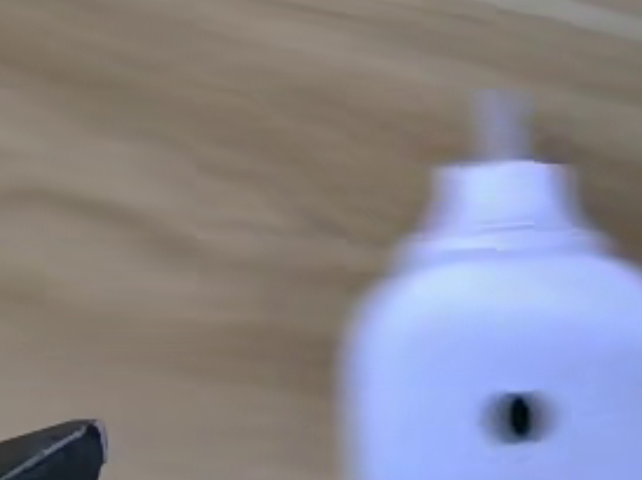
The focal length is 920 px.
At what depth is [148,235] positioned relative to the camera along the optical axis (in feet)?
0.657

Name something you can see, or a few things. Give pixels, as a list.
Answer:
- mosquito repellent heater [523, 408]

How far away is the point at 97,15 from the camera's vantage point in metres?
0.217

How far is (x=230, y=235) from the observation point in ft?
0.649

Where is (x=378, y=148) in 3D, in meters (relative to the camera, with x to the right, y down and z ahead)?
(0.012, -0.019, 0.199)

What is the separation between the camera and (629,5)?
0.673ft

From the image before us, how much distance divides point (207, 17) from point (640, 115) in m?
0.098

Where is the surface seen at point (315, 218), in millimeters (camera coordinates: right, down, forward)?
(-1, -4, 196)

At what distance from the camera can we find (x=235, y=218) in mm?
199

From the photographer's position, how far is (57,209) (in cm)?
20.5

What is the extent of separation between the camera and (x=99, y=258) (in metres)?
0.200

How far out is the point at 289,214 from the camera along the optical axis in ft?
0.647
